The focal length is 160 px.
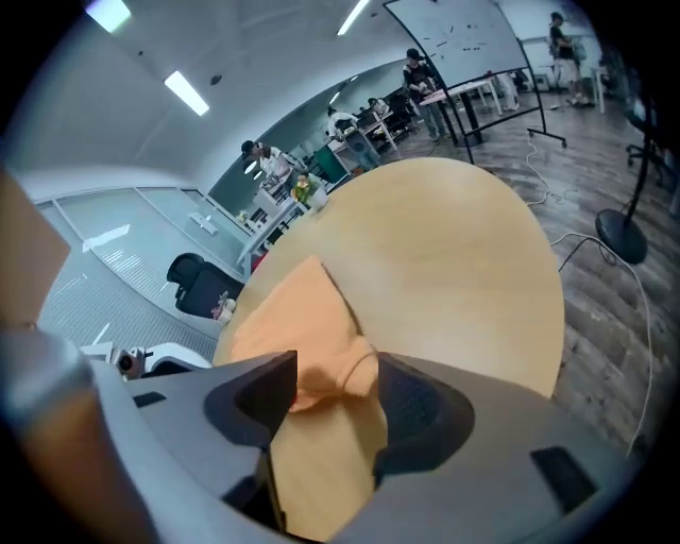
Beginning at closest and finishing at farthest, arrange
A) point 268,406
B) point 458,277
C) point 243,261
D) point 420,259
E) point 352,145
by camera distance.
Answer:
point 268,406 < point 458,277 < point 420,259 < point 243,261 < point 352,145

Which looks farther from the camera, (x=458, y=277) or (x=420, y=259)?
(x=420, y=259)

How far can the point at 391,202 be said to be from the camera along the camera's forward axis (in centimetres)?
31.9

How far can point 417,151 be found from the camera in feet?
7.116

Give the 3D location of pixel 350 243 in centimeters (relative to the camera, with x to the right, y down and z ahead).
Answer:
(2.9, -6.8, 33.0)

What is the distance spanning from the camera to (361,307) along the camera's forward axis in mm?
213

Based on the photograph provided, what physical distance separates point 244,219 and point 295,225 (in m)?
1.716

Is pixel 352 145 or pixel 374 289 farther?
pixel 352 145

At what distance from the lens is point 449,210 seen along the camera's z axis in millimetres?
197

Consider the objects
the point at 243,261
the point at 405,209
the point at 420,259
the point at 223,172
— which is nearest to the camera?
the point at 420,259

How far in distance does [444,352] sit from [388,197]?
336 millimetres

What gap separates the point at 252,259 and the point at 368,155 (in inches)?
109.14

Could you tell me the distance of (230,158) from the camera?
2.580m

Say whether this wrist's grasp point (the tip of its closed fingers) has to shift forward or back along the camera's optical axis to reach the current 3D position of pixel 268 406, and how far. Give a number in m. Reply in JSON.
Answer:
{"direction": "back", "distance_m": 0.046}

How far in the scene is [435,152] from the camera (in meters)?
1.803

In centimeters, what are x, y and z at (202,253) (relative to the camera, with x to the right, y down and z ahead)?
(-151.3, -25.8, 149.5)

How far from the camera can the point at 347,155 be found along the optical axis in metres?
3.287

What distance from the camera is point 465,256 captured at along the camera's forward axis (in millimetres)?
150

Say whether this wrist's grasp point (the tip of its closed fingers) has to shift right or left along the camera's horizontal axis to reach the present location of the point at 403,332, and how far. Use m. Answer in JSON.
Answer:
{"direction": "right", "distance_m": 0.078}

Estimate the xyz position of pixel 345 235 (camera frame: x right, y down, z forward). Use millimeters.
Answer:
(23, -95, 364)

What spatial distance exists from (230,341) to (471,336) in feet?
2.094

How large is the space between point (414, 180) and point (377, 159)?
3085 millimetres

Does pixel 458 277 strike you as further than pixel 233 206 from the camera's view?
No

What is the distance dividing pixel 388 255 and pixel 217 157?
4190 mm

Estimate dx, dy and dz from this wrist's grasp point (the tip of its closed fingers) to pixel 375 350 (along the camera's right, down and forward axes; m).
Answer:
(0.050, 0.028, 0.057)

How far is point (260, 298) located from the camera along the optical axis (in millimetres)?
500

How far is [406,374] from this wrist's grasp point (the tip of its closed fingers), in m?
0.058
